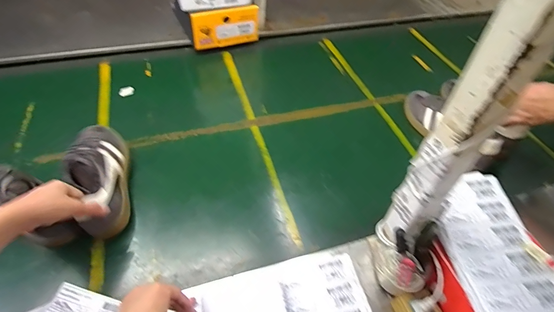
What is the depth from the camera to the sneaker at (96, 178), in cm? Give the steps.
Edges: (97, 125), (100, 238)
Real size parallel to the image plane ≈ 21.6 cm
Size in the image = √((100 − 97)² + (238 − 125)²) = 113 px
Focal length ≈ 330 px
Distance from the camera = focal length × real size / size in the image = 330 × 21.6 / 113 = 63.1 cm
